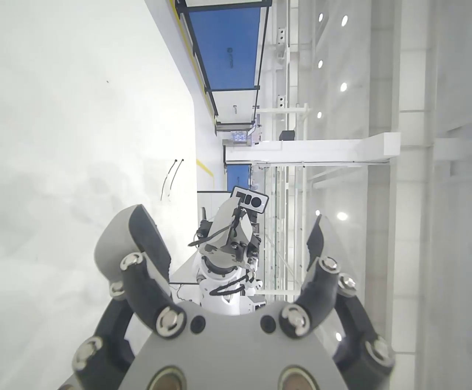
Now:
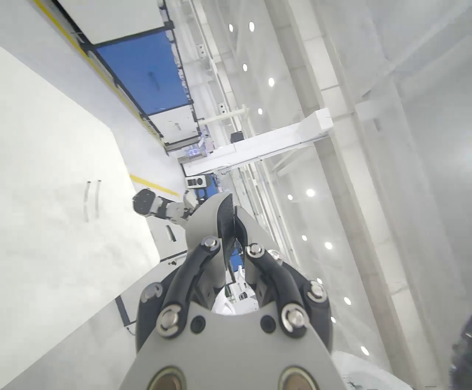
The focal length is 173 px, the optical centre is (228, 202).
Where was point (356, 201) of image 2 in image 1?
[395, 244]
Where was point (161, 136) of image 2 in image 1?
[216, 114]
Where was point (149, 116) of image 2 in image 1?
[213, 92]
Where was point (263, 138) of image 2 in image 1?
[314, 144]
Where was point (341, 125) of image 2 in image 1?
[409, 157]
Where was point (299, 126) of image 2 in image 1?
[359, 144]
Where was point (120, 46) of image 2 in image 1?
[210, 12]
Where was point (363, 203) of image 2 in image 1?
[401, 249]
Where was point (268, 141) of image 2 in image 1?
[321, 151]
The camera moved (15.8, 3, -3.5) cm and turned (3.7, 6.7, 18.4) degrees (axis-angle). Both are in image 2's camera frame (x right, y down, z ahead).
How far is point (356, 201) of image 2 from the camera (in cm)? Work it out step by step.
Match in image 1: (395, 244)
Lens distortion: too large to triangulate
Estimated depth ≈ 232.3 cm
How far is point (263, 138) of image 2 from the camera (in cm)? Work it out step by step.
Match in image 1: (314, 144)
Lens distortion: small
With the camera's turn undone = (314, 144) rotated by (-3.7, -6.7, -18.4) degrees = (270, 139)
Disparity in x = 270 - 263 = 7 px, too small to triangulate
Estimated depth ≈ 291.0 cm
